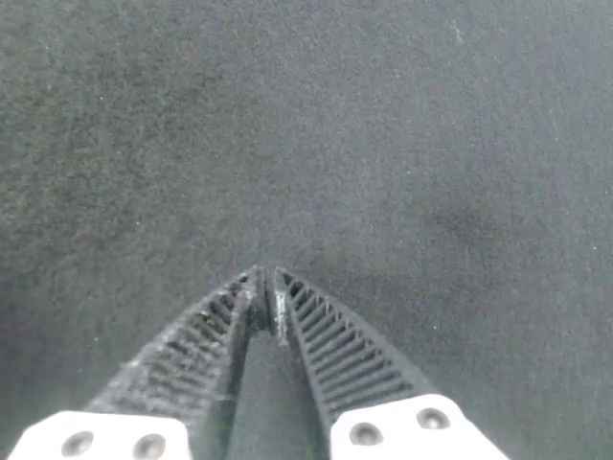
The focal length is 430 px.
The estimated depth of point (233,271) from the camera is 6.6 in.
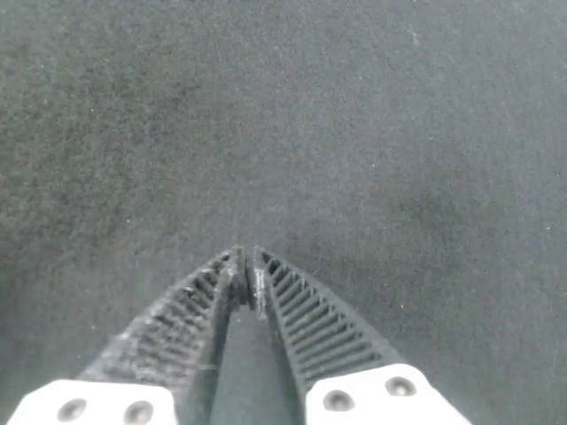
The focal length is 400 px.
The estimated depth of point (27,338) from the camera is 5.8 in.
